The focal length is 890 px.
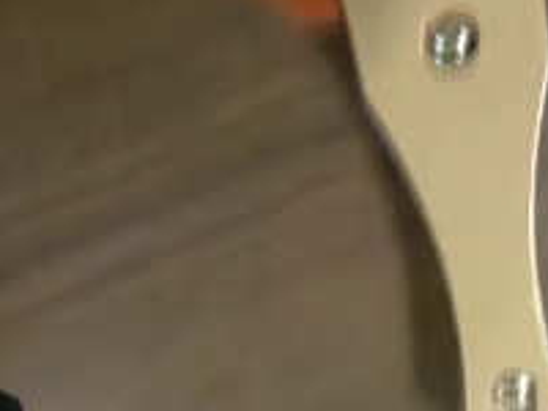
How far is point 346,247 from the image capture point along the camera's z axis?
7.37 inches

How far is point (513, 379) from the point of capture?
0.182 meters

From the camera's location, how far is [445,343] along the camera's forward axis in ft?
0.639

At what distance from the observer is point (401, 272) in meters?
0.188

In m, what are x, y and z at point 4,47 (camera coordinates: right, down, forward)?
(-0.049, -0.030, 0.177)

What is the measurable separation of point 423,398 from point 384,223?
4.5 centimetres

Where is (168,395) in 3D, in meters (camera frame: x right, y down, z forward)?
(-0.022, 0.041, 0.208)

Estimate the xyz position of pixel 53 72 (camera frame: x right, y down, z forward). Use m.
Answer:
(-0.041, -0.026, 0.178)

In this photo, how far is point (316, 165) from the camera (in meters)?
0.180

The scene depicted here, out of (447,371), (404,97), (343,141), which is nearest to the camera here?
(404,97)

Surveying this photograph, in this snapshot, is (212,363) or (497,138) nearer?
(497,138)

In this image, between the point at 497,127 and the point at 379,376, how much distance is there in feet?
0.229

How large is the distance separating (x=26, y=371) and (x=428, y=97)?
109 mm

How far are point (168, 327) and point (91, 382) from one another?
22mm

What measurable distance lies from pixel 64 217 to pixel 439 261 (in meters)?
0.077

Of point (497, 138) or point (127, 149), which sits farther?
point (127, 149)

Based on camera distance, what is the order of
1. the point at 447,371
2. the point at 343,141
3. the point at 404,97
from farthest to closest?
the point at 447,371 → the point at 343,141 → the point at 404,97

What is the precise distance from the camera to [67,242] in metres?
0.194

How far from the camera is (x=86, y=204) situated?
18.9cm

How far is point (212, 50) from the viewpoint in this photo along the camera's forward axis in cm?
17.2

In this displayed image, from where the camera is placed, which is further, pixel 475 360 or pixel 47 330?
pixel 47 330

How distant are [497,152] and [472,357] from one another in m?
0.045

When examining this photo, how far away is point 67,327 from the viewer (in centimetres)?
20.2
